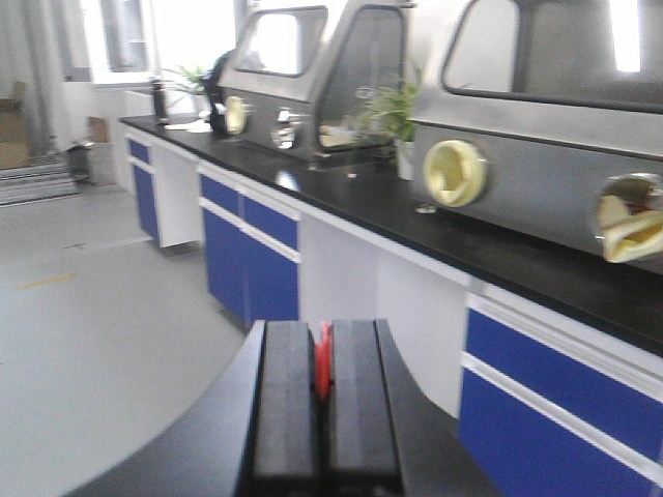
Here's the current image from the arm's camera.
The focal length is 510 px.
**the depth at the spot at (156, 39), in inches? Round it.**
114 in

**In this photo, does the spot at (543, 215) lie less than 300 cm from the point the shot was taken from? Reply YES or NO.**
YES

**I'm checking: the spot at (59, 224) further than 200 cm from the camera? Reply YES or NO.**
YES

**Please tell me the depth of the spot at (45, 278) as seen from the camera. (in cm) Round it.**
263 cm

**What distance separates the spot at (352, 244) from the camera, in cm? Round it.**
168 cm

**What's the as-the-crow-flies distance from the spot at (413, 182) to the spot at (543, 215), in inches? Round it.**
13 in

